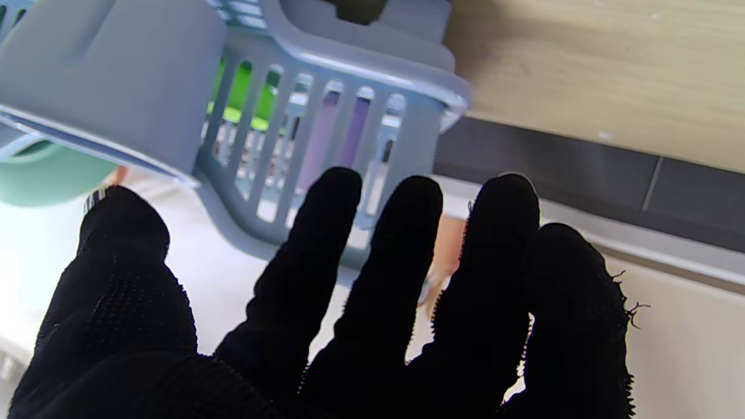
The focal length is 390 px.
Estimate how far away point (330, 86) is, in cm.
25.1
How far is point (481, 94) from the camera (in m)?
0.43
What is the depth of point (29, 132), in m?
0.27
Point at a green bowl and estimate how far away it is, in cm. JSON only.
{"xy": [49, 174], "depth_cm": 28.9}
